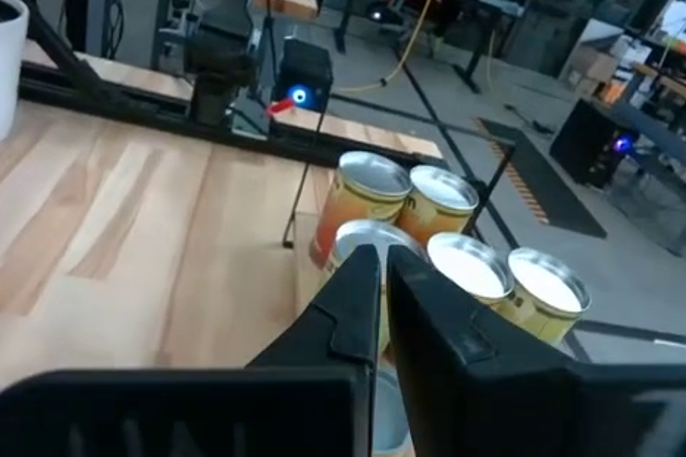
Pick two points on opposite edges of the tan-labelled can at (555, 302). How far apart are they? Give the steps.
True size: about 5.5 cm
Edges: (511, 277), (579, 317)
Size in pixels = sqrt((579 - 511)^2 + (317 - 277)^2) = 79 px
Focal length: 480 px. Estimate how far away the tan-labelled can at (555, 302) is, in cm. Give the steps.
Depth = focal length * true size / size in pixels = 480 * 5.5 / 79 = 33.4 cm
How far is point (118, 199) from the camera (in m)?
0.51
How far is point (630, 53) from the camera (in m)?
4.22
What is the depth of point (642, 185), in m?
3.92
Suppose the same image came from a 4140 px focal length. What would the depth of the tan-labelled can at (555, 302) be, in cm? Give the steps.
Depth = focal length * true size / size in pixels = 4140 * 5.5 / 79 = 288.2 cm
